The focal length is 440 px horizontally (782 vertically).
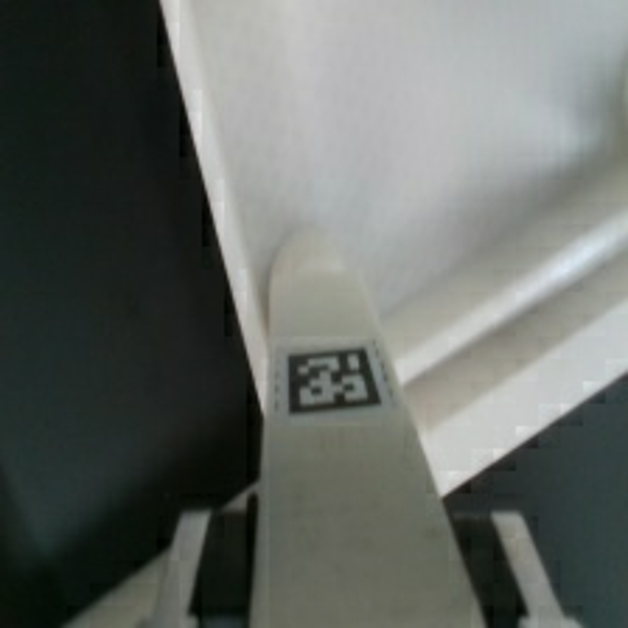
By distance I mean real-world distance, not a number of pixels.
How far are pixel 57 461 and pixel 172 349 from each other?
0.188ft

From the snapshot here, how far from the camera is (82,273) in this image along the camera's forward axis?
0.18 meters

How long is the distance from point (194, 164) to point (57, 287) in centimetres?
6.1

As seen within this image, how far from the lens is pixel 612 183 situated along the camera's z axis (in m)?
0.21

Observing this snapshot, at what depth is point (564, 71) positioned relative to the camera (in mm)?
193

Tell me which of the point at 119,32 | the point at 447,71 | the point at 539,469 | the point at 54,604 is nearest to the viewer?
the point at 119,32

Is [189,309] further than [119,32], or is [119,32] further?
[189,309]

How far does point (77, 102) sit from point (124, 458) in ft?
0.28

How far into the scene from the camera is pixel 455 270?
200 millimetres

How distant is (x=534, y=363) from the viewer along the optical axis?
0.618ft

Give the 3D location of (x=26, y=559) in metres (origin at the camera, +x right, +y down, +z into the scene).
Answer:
(-0.131, 0.063, 0.199)

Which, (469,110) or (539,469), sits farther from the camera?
(539,469)

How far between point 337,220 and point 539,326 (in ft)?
0.30

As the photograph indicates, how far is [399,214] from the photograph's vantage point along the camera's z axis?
19.4 cm

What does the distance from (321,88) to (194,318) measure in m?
0.08

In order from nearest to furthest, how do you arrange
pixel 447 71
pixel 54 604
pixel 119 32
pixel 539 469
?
pixel 119 32
pixel 447 71
pixel 54 604
pixel 539 469

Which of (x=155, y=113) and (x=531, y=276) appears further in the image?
(x=531, y=276)

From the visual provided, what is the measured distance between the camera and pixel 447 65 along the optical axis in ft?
0.60

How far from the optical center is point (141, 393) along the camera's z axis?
19.2 centimetres

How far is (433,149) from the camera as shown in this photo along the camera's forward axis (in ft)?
0.63

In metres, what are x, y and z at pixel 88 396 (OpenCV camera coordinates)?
(-0.098, 0.021, 0.189)

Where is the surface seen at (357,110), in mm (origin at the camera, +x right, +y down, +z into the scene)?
(16, -46, 182)

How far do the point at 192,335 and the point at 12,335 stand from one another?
6.9cm
